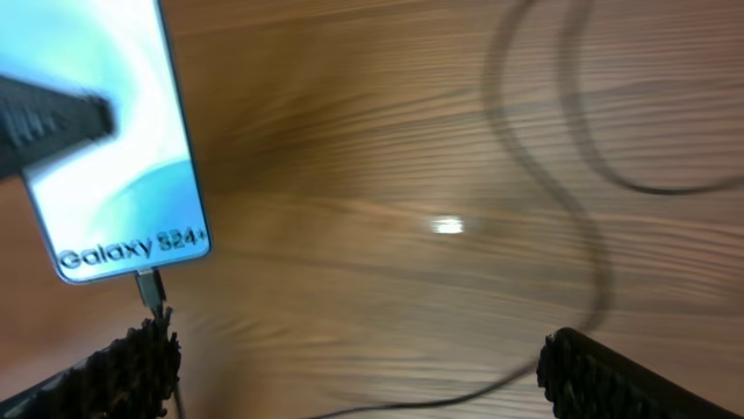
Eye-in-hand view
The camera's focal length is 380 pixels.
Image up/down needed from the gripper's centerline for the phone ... up
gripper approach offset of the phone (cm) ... 10.8
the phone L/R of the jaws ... left
